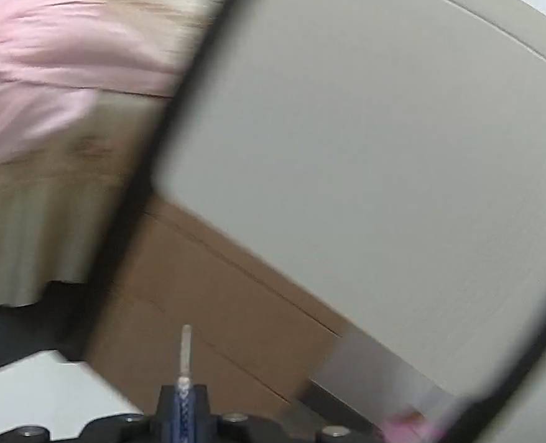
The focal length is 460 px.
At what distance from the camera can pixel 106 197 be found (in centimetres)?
84.6

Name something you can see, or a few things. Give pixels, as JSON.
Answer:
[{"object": "white shoelace", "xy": [188, 346]}]

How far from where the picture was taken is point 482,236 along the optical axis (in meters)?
0.29

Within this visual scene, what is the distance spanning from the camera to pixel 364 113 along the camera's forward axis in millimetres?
311

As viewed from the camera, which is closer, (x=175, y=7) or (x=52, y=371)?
(x=52, y=371)

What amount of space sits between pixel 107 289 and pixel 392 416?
97.5 centimetres

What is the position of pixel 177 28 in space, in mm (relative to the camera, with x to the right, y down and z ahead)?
(-191, -430, 947)

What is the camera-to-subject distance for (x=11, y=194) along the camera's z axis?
0.62 meters

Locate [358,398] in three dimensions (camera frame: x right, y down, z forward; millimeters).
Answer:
(239, 454, 1149)

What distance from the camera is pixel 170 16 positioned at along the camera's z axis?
948 mm

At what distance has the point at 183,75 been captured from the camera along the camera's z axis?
0.34 meters

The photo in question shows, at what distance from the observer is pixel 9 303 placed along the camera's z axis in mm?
708

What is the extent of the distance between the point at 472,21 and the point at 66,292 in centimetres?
87.0

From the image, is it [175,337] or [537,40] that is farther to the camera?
[175,337]

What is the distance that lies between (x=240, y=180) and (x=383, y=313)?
0.454ft

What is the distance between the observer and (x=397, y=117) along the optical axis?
304 mm

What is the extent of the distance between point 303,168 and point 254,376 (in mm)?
479

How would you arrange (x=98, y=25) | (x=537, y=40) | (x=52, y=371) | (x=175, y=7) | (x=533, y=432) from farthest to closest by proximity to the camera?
(x=175, y=7)
(x=98, y=25)
(x=533, y=432)
(x=52, y=371)
(x=537, y=40)
